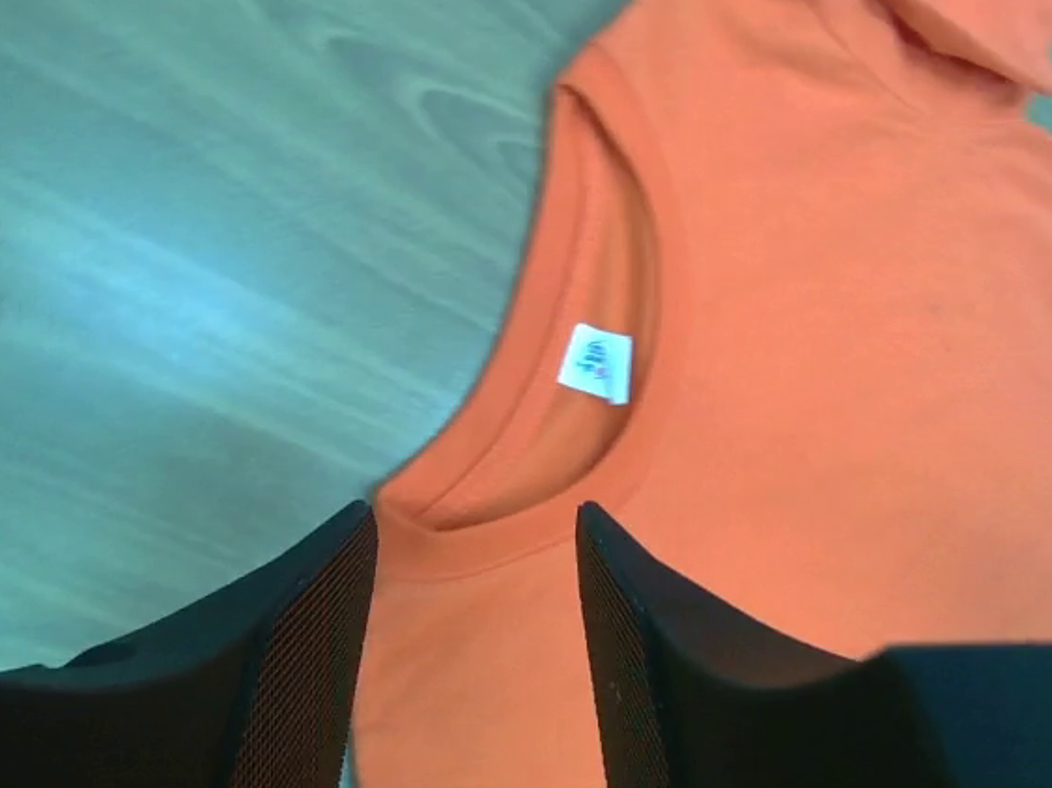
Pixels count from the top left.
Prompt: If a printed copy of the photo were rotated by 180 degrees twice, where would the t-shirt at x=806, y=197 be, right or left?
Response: Right

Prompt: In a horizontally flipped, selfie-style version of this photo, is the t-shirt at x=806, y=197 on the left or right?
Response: Left

